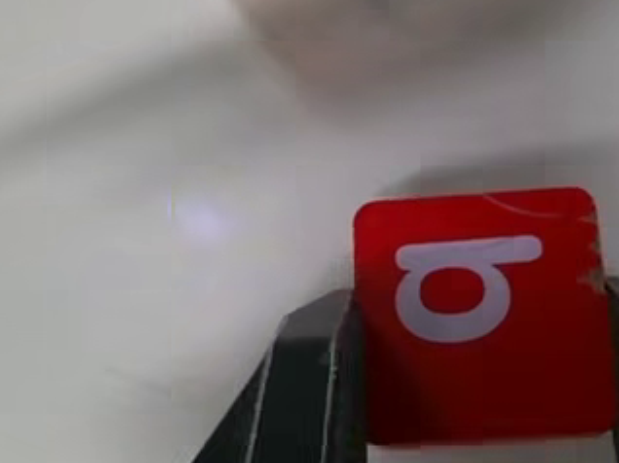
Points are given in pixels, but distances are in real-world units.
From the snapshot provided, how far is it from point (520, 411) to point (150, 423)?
0.055 m

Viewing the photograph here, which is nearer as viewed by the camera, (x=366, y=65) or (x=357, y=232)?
(x=357, y=232)

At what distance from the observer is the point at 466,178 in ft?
0.401

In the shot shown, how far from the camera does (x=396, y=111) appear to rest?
12.6 centimetres

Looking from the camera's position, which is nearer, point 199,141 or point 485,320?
point 485,320

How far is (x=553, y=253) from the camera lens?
0.301 feet

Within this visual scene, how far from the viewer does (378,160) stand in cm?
12.4

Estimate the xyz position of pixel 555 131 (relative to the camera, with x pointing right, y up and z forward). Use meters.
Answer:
(0.040, 0.016, 0.123)

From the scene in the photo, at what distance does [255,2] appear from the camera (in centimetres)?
13.3

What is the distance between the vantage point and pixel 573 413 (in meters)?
0.086

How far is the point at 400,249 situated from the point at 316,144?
0.035 m

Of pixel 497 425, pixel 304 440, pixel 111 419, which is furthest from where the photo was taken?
pixel 111 419

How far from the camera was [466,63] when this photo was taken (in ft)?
0.416

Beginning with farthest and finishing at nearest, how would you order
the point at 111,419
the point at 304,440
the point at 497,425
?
the point at 111,419, the point at 497,425, the point at 304,440

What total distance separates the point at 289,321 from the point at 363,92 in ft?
0.173

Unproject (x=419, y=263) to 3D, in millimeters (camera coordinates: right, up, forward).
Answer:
(14, -4, 95)

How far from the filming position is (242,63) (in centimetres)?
13.1

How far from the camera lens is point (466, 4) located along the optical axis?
0.129m

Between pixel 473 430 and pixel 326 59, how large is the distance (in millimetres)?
68

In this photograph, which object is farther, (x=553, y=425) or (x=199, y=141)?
(x=199, y=141)

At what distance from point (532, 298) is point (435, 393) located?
0.65 inches

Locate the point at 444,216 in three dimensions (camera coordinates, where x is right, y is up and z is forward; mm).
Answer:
(17, 2, 97)
